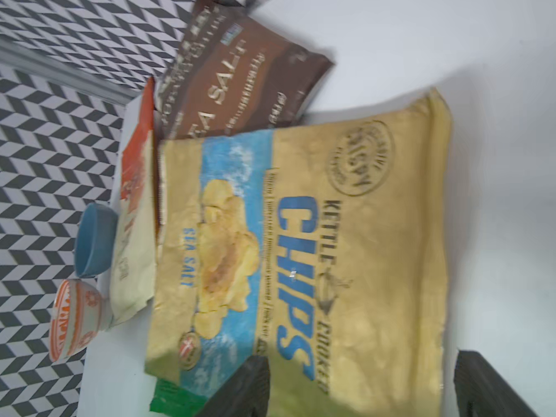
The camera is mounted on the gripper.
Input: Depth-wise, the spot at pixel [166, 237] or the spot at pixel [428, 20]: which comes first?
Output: Measured from the camera, the closer of the spot at pixel [166, 237] and the spot at pixel [428, 20] is the spot at pixel [428, 20].
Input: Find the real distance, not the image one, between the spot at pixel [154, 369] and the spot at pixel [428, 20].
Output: The actual distance between the spot at pixel [154, 369] and the spot at pixel [428, 20] is close to 0.361 m.
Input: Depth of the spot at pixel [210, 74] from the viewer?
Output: In this image, the depth of the spot at pixel [210, 74] is roughly 0.293 m.
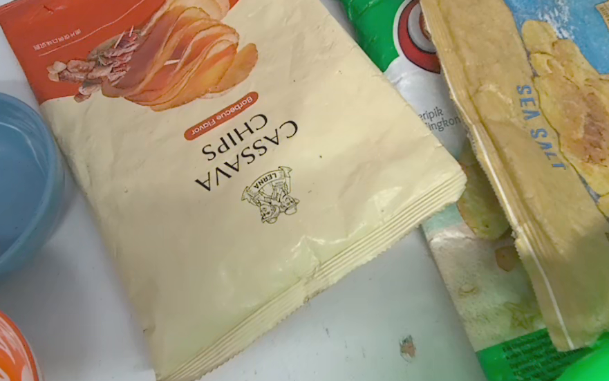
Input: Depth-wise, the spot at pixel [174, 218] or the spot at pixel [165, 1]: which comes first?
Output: Measured from the camera, the closer of the spot at pixel [174, 218] and the spot at pixel [165, 1] is the spot at pixel [174, 218].
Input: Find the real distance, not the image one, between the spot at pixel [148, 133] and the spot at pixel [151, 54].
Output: The actual distance between the spot at pixel [148, 133] and the spot at pixel [151, 54] is close to 0.053 m.
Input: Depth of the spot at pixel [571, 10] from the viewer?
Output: In this image, the depth of the spot at pixel [571, 10] is roughly 0.317 m.
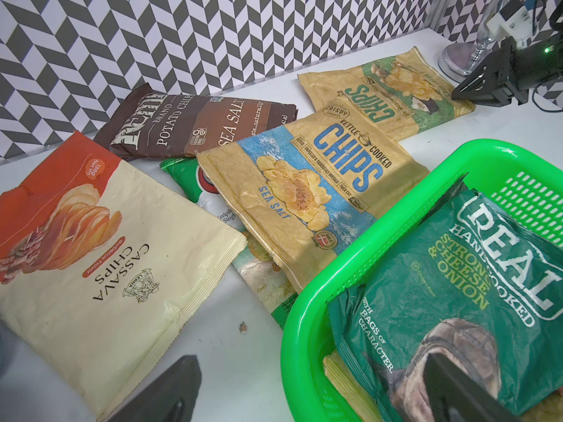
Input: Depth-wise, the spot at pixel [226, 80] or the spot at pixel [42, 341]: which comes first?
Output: Measured from the camera, the closer of the spot at pixel [226, 80] and the spot at pixel [42, 341] is the spot at pixel [42, 341].
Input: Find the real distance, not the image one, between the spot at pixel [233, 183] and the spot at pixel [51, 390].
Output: The actual distance between the spot at pixel [233, 183] and the spot at pixel [51, 390] is close to 0.250 m.
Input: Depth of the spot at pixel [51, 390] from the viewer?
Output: In this image, the depth of the spot at pixel [51, 390] is roughly 0.225 m.
